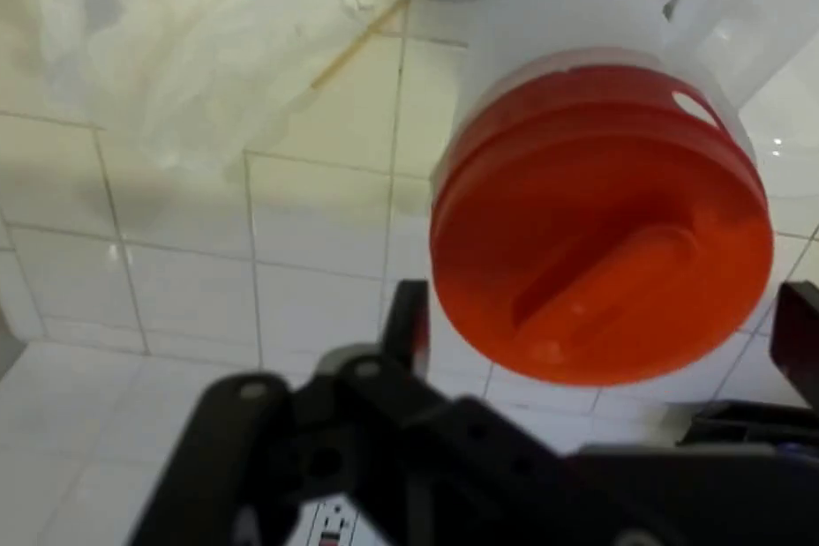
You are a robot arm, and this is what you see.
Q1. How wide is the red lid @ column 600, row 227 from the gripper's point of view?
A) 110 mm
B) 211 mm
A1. A)

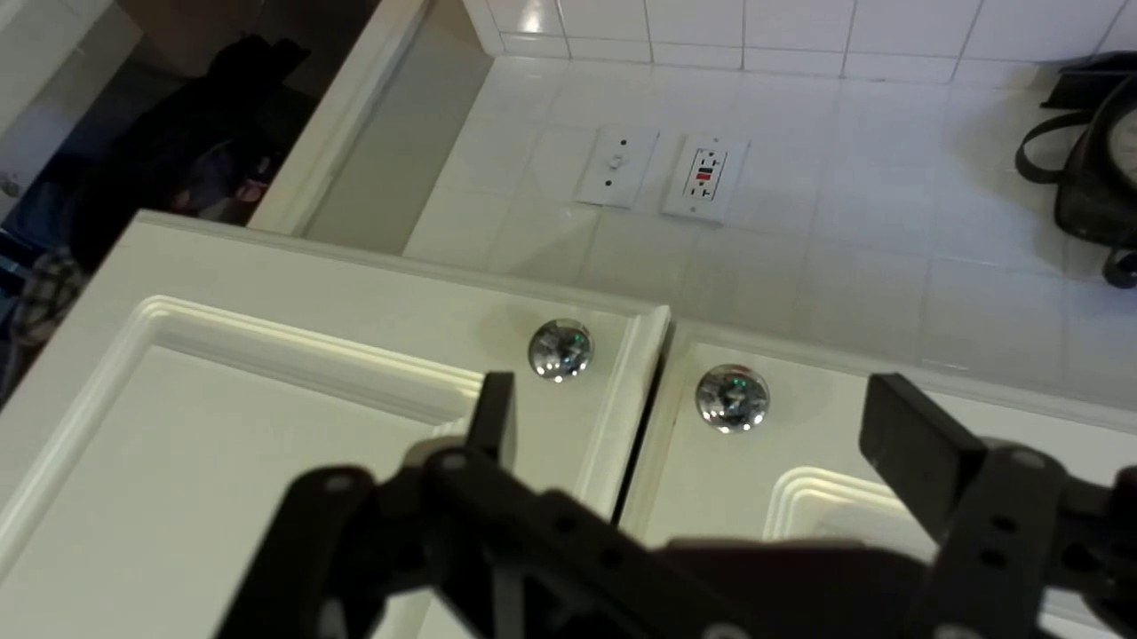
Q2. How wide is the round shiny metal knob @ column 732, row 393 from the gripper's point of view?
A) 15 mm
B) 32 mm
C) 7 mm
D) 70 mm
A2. B)

